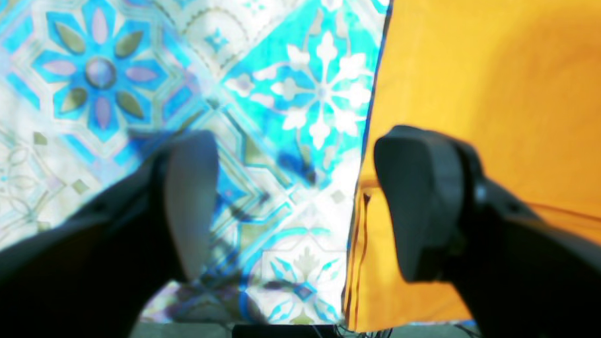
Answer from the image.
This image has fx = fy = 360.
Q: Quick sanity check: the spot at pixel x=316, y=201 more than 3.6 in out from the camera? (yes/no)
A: yes
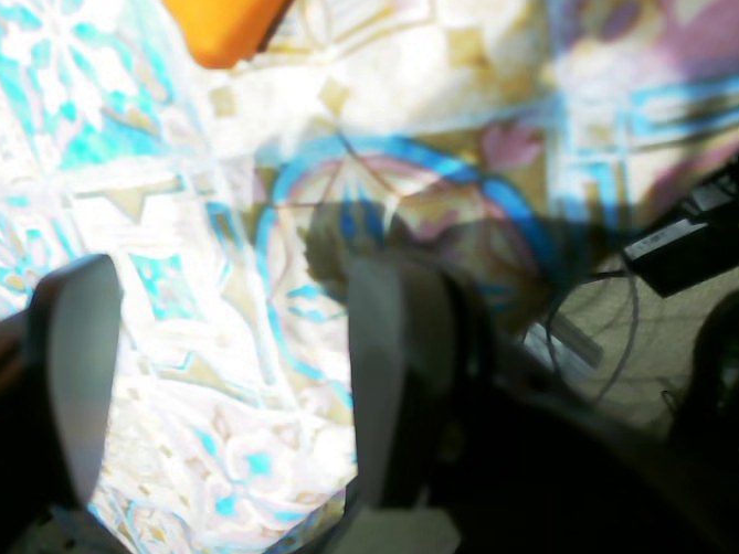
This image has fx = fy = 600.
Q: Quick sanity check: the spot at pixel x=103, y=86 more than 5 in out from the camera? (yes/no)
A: yes
